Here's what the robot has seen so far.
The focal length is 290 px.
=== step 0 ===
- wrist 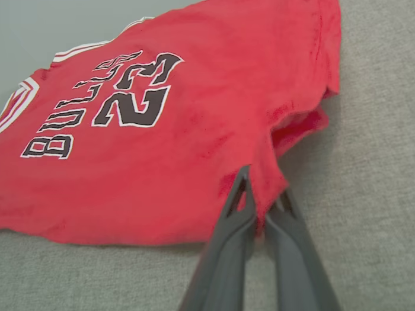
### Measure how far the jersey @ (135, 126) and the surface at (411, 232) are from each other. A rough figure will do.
~19 cm.

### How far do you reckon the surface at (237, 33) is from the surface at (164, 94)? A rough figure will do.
~8 cm.

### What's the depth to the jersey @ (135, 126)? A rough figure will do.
~23 cm.

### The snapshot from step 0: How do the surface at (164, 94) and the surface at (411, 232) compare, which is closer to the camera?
The surface at (411, 232).

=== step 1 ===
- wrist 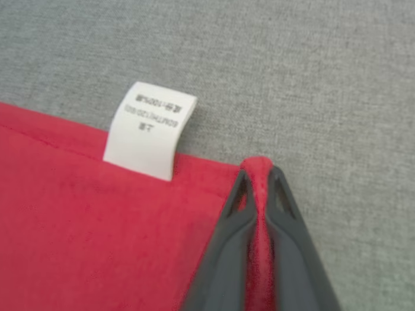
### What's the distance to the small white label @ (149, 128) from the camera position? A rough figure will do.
~10 cm.

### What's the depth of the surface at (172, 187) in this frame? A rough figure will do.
~10 cm.

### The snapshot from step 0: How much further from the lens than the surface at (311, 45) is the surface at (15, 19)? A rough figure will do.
~55 cm.

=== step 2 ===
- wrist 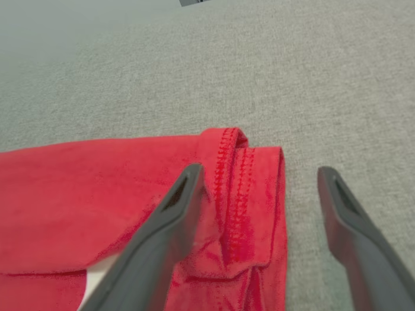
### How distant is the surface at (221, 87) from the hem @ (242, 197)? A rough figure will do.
~9 cm.

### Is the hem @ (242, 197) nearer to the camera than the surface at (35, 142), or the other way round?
The hem @ (242, 197).

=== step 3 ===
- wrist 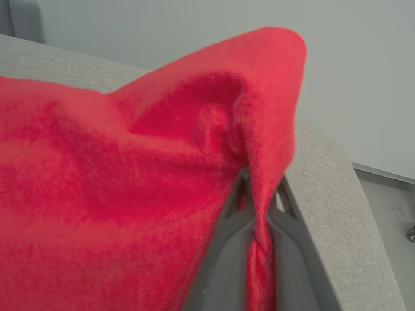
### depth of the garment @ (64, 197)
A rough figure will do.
~16 cm.

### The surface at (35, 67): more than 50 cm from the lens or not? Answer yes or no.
No.

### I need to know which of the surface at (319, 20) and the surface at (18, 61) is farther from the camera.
The surface at (319, 20).

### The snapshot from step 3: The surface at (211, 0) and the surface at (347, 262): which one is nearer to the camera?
The surface at (347, 262).

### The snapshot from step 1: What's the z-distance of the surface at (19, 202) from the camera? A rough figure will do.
~11 cm.

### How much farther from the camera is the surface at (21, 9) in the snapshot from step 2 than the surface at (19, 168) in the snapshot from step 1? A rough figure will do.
55 cm.

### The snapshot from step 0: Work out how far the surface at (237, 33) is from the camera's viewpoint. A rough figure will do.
~25 cm.

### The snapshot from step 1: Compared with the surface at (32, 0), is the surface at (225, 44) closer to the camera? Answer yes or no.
Yes.

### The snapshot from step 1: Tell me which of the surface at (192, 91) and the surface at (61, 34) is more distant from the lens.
The surface at (61, 34).

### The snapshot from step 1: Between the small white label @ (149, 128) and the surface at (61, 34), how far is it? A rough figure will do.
~8 cm.

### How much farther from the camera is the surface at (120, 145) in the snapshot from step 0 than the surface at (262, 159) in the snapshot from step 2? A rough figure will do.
10 cm.

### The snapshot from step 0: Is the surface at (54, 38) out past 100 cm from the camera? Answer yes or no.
No.

